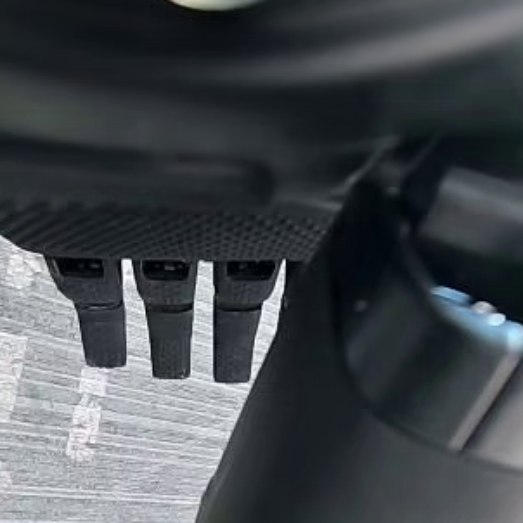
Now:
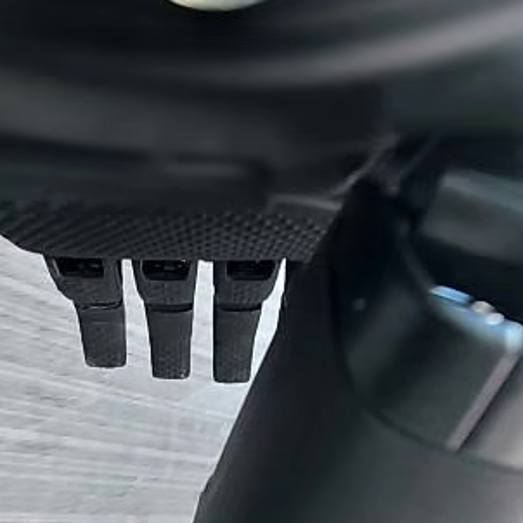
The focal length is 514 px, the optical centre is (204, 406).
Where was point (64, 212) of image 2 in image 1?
on the gripper
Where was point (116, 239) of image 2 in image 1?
on the gripper
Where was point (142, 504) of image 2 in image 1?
hidden
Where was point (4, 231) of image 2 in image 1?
on the gripper
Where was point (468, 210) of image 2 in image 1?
on the gripper
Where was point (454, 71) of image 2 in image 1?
on the gripper
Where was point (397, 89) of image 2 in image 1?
on the gripper
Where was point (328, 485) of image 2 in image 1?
on the gripper
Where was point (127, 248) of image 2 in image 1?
on the gripper
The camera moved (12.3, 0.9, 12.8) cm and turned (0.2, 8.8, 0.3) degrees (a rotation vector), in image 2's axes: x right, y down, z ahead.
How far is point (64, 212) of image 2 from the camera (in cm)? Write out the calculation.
Same point in image 1: it moves with the camera, so can't triangulate
Estimated depth ≈ 7.7 cm
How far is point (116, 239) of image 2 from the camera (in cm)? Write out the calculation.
Same point in image 1: it moves with the camera, so can't triangulate
Estimated depth ≈ 8.5 cm
